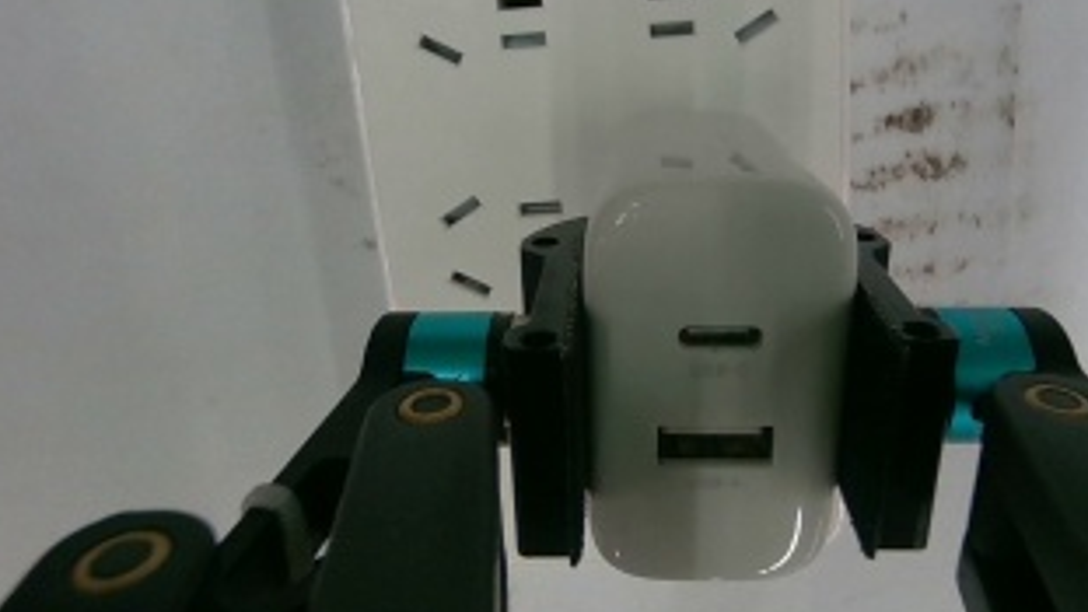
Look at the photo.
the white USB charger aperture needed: 29 mm
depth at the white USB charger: 88 mm
